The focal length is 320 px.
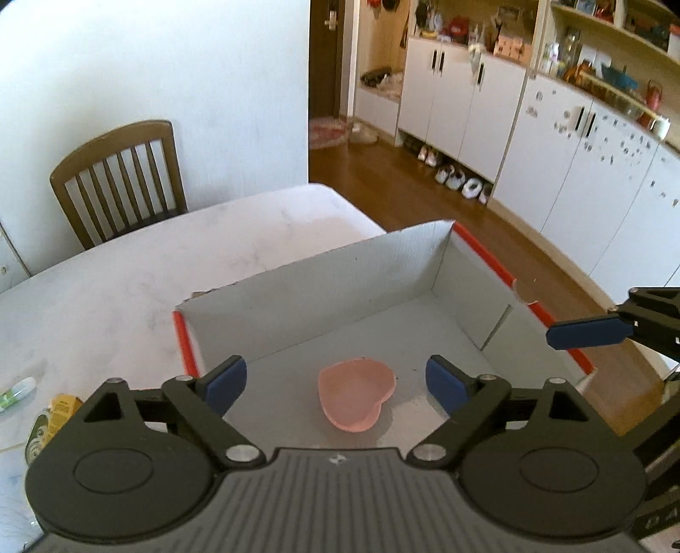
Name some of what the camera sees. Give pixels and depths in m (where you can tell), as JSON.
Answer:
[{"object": "pink heart-shaped dish", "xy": [356, 394], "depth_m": 0.278}, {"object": "small green-and-white tube", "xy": [17, 394]}, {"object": "yellow packet", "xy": [60, 411]}, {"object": "grey cardboard box", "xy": [323, 294], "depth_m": 0.296}, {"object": "wooden chair", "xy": [119, 179], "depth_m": 0.872}, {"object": "white table", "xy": [128, 272], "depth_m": 0.386}]

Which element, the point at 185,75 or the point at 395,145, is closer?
the point at 185,75

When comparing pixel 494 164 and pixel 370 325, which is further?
pixel 494 164

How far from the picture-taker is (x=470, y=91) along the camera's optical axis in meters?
1.61

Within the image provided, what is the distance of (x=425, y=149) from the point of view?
2.24 m

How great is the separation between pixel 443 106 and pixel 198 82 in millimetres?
1672

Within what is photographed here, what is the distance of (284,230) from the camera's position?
1.502ft

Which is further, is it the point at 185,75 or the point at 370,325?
the point at 185,75

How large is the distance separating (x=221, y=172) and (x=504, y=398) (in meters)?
1.23

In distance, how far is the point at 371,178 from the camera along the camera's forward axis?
208.4cm

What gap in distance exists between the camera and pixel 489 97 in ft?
4.99

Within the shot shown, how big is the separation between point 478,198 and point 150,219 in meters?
1.95

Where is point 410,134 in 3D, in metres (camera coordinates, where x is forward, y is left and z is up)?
(2.385, -0.614, 1.238)

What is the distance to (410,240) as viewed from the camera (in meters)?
0.30

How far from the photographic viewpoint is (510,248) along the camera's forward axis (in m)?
1.67

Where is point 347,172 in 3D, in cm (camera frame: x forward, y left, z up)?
(212.8, -7.5, 77.1)

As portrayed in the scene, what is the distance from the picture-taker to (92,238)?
0.88 meters

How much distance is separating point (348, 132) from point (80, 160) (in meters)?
2.27
